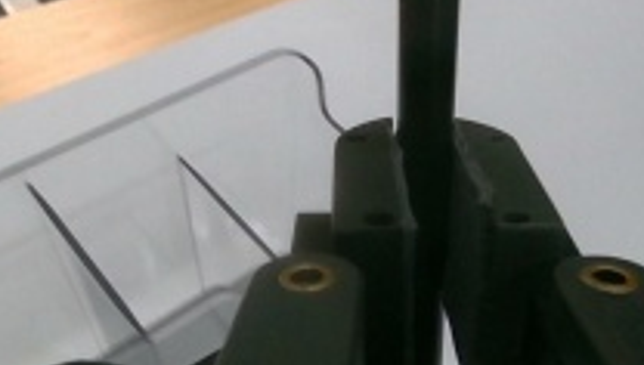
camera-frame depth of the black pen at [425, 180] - 10 centimetres
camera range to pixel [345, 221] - 9 centimetres
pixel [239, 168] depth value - 23 centimetres
